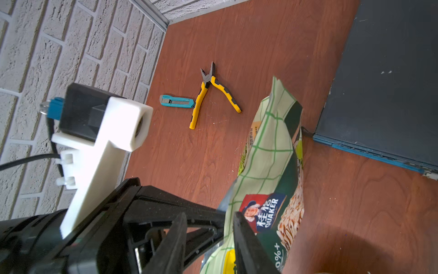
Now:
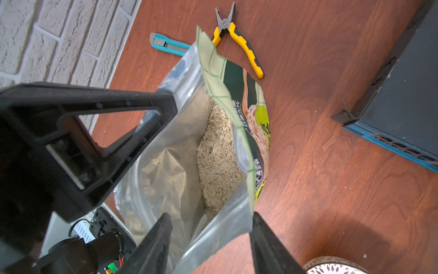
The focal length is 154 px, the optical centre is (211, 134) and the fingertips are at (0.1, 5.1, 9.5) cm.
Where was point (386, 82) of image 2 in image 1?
[329, 98]
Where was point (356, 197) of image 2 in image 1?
[343, 207]
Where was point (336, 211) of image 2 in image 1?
[327, 224]
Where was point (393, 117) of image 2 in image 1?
[342, 126]
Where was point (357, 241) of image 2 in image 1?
[356, 256]
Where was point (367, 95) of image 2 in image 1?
[321, 110]
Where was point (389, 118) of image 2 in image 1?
[340, 127]
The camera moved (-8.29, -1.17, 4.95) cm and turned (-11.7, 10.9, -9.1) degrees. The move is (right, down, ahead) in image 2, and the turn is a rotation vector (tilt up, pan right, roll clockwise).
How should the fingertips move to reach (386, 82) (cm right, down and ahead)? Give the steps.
Match in image 1: (329, 98)
Lens distortion: small
Corrected for the turn = (329, 98) rotated by (11.7, -10.9, 9.1) degrees = (299, 86)
Parallax in x = 299 - 386 = -87 px
Pixels from centre = 299 - 211 = 88 px
Depth = (focal length · move right - pixels from centre · move ahead) / parallax = (154 · (-8.29) - 88 · 4.95) / (-87) = (-1276.66 - 435.6) / (-87) = -1712.26 / (-87) = 19.7 cm
Right of the camera ≈ 22.5 cm
Down from the camera ≈ -6.3 cm
Offset = (right, down, depth) - fingertips = (22.5, -6.3, 19.7) - (0.1, 5.1, 9.5) = (22.4, -11.4, 10.2) cm
Would closing now pinch that exact spot? no
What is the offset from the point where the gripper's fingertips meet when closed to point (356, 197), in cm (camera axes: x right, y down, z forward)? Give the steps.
Match in image 1: (343, 207)
Lens distortion: small
Corrected for the turn = (343, 207) rotated by (11.7, -10.9, 9.1) degrees = (284, 179)
Parallax in x = 284 - 356 = -72 px
Pixels from centre = 284 - 211 = 73 px
Depth = (focal length · move right - pixels from centre · move ahead) / parallax = (154 · (-8.29) - 73 · 4.95) / (-72) = (-1276.66 - 361.35) / (-72) = -1638.01 / (-72) = 22.8 cm
Right of the camera ≈ 21.6 cm
Down from the camera ≈ 8.7 cm
Offset = (right, down, depth) - fingertips = (21.6, 8.7, 22.8) - (0.1, 5.1, 9.5) = (21.5, 3.6, 13.3) cm
Would closing now pinch that exact spot? no
